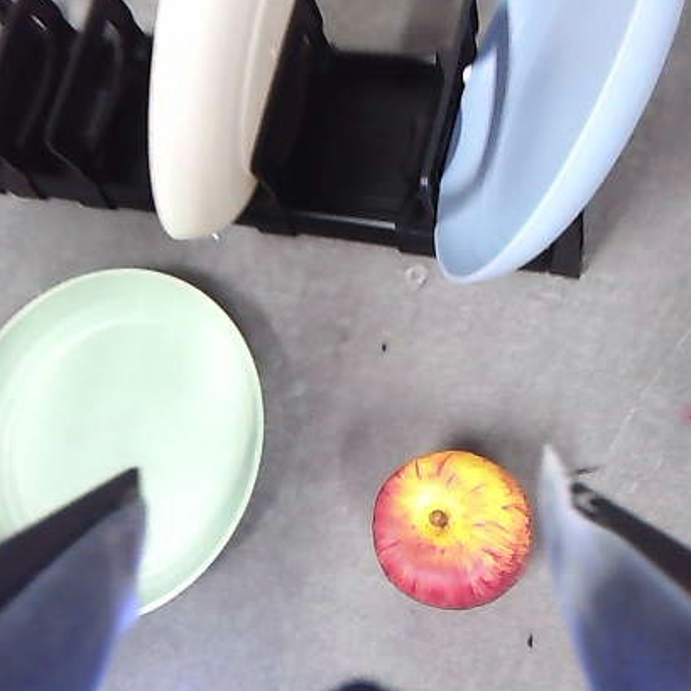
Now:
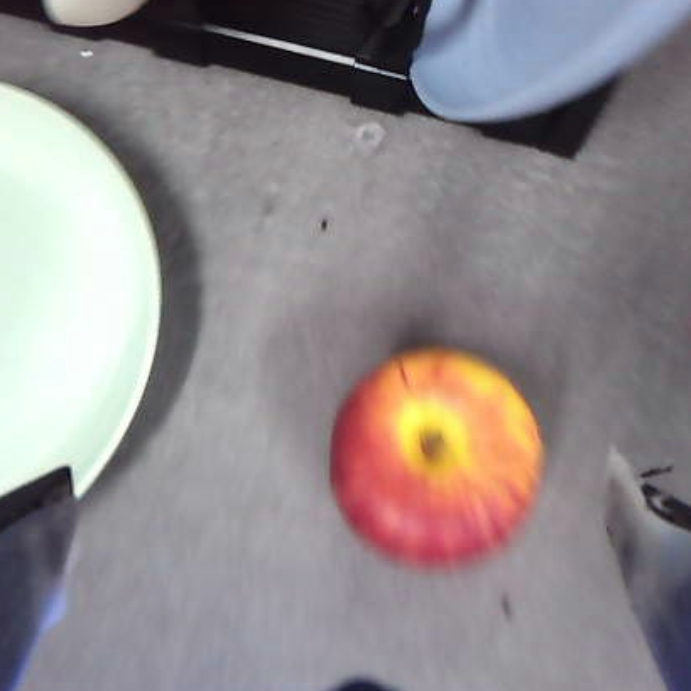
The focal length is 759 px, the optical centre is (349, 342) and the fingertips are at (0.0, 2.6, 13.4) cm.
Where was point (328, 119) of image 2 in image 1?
[385, 265]
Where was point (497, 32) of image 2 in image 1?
[499, 192]
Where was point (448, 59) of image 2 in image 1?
[462, 219]
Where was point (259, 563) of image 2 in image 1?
[344, 603]
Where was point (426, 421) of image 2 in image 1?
[432, 502]
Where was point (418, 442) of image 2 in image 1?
[427, 517]
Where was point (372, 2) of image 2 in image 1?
[409, 177]
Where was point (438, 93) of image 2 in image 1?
[447, 253]
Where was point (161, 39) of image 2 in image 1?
[263, 221]
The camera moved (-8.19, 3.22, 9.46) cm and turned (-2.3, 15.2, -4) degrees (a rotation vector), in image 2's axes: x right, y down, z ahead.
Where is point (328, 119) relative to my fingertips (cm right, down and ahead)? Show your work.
Same point in image 1: (385, 265)
Lens distortion: small
Corrected for the turn = (385, 265) rotated by (2.3, -15.2, 4) degrees = (187, 227)
Shift in x = 187 − 328 = -141 px
Pixels from centre = 187 − 349 = -162 px
Depth = (focal length × move right − pixels from centre × move ahead) / shift = (759 × (-8.19) − (-162) × 9.46) / (-141) = (-6216.21 − (-1532.52)) / (-141) = -4683.69 / (-141) = 33.2 cm
Right of the camera = (x − centre x) × depth / focal length = (328 − 349) × 33.2 / 759 = -0.9 cm
Down from the camera = (y − centre y) × depth / focal length = (119 − 342) × 33.2 / 759 = -9.8 cm
Offset = (right, down, depth) − fingertips = (-0.9, -9.8, 33.2) − (0.0, 2.6, 13.4) = (-0.9, -12.4, 19.8) cm
Would the fingertips close on that exact spot? no
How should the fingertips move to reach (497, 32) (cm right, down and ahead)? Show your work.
Same point in image 1: (499, 192)
Lens distortion: small
Corrected for the turn = (499, 192) rotated by (2.3, -15.2, 4) degrees = (307, 167)
Shift in x = 307 − 497 = -190 px
Pixels from centre = 307 − 349 = -42 px
Depth = (focal length × move right − pixels from centre × move ahead) / shift = (759 × (-8.19) − (-42) × 9.46) / (-190) = (-6216.21 − (-397.32)) / (-190) = -5818.89 / (-190) = 30.6 cm
Right of the camera = (x − centre x) × depth / focal length = (497 − 349) × 30.6 / 759 = 6.0 cm
Down from the camera = (y − centre y) × depth / focal length = (32 − 342) × 30.6 / 759 = -12.5 cm
Offset = (right, down, depth) − fingertips = (6.0, -12.5, 30.6) − (0.0, 2.6, 13.4) = (6.0, -15.1, 17.2) cm
Would the fingertips close on that exact spot? no
